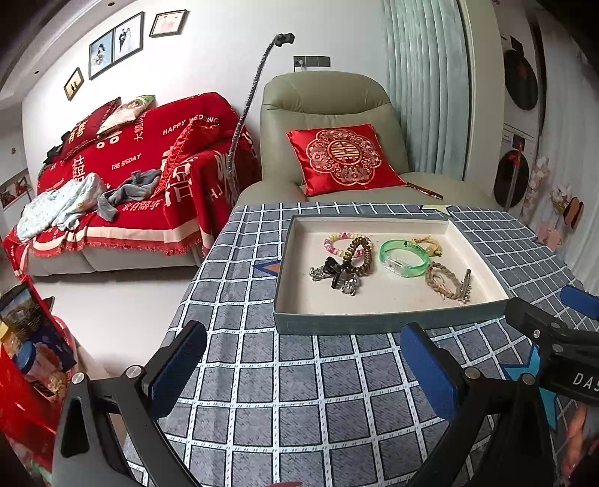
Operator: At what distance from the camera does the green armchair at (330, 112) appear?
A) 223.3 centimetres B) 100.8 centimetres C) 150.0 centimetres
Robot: B
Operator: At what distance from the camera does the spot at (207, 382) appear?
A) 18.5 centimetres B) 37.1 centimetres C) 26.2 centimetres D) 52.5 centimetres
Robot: A
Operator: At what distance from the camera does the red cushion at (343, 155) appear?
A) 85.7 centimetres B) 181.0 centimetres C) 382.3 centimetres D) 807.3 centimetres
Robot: A
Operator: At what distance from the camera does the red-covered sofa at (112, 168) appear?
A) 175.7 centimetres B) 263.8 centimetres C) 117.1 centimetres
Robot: C
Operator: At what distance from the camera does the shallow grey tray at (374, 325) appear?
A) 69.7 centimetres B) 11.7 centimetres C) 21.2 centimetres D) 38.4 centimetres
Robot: C
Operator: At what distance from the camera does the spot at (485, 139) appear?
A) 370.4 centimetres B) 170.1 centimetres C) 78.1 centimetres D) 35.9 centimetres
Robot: C
